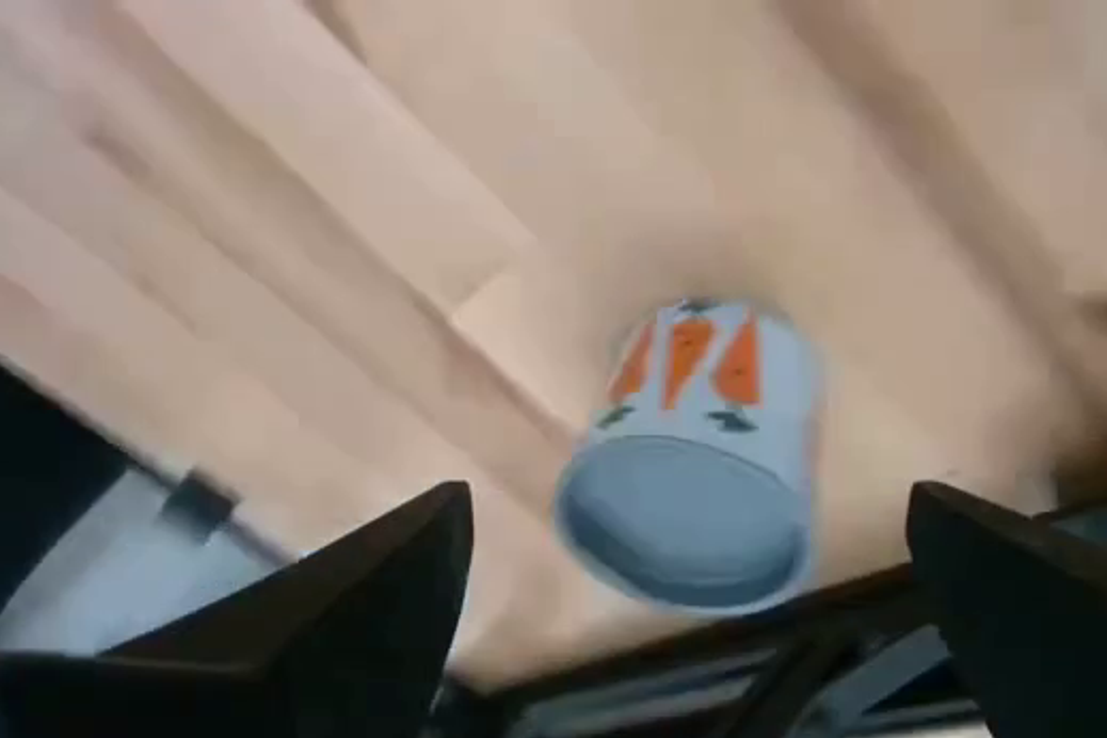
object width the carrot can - 53 mm
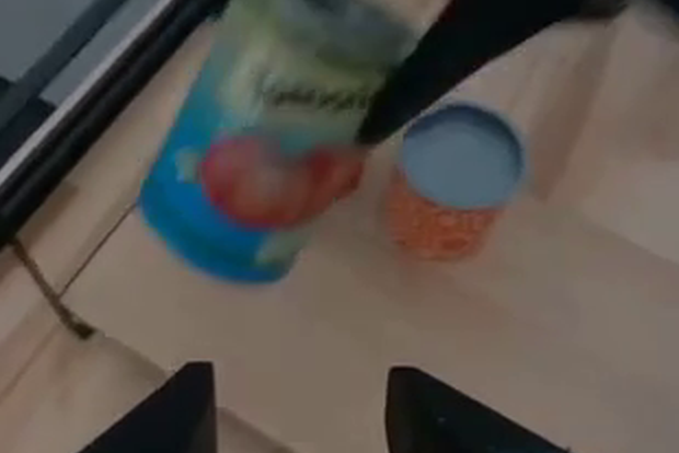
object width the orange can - 56 mm
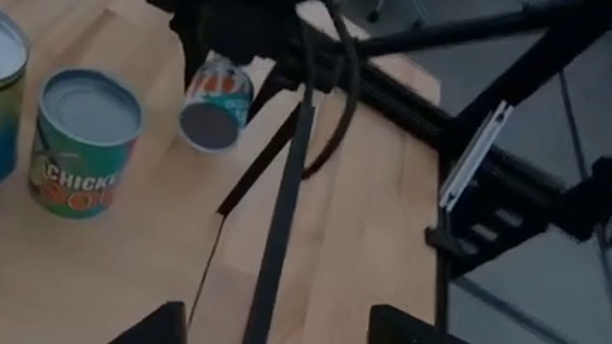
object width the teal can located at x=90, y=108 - 61 mm
